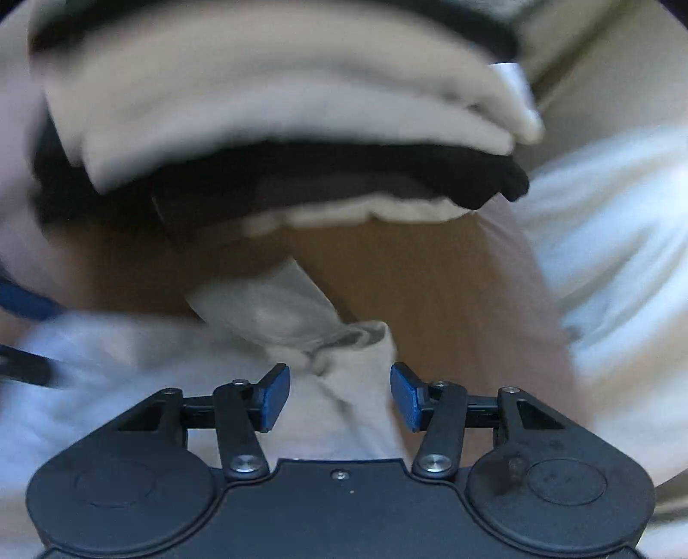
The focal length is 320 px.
Determine the distance from the spot at pixel <299, 416> to the spot at pixel <95, 124>. [centimetres] Just the number.
23.0
Depth reading at the grey cuff at <275, 305>? [centimetres] Just the number.
24.5
How far off is the spot at pixel <569, 290> from whoever took this picture? [centimetres] Just the number.
50.4
How far is the spot at pixel <190, 145> away from the grey cuff at <275, 305>? [centimetres] Just the number.
13.7
Of the two, the spot at pixel <250, 328> and the spot at pixel <95, 124>, which one is farther back?
spot at pixel <250, 328>
How far does the spot at pixel <544, 361> sit from the spot at pixel <569, 290>? [centimetres] Just the number.
24.8
What distance is the spot at pixel <544, 361> from the camera at? [centimetres] Just the number.
35.4
